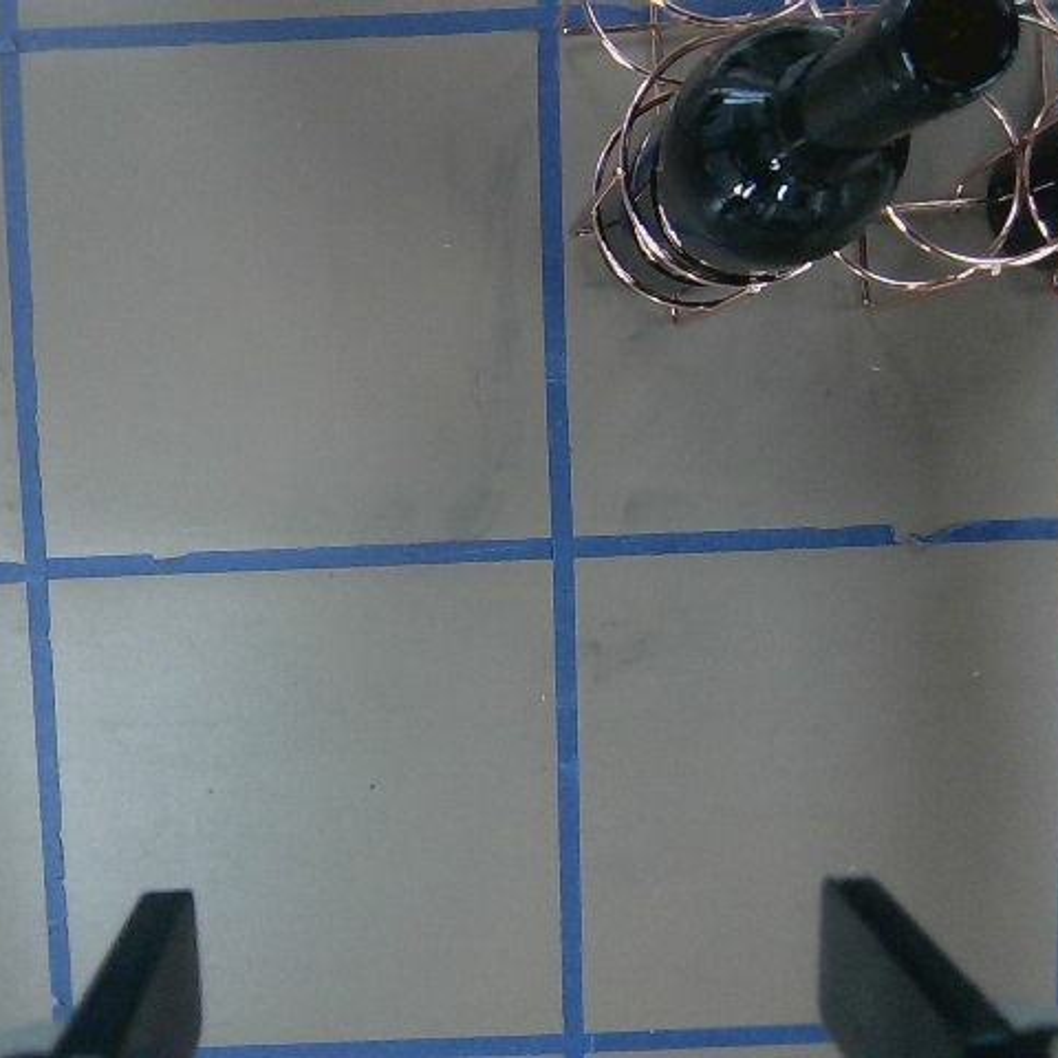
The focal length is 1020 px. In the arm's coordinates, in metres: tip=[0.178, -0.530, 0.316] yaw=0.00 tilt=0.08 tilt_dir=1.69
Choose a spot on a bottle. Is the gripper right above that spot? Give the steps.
Bottle: pixel (785, 137)
Where the gripper would land: (461, 645)
Error right in the image ~ 0.087 m
Error up in the image ~ 0.162 m
Image right, in the arm's axes = (cos(yaw), sin(yaw)) = (cos(0.00), sin(0.00)) = (1.000, 0.000)
Image up, in the arm's axes = (-sin(yaw), cos(yaw)) = (0.000, 1.000)
Move = error right * image right + error up * image up = 0.087 * (1.000, 0.000) + 0.162 * (0.000, 1.000) = (0.087, 0.162) m
New position = tip + move = (0.178, -0.530) + (0.087, 0.162) = (0.265, -0.368) m
Distance to move = sqrt(0.087**2 + 0.162**2) = 0.184 m
Lined up (within 0.02 m)? 0.184 >= 0.02, so no
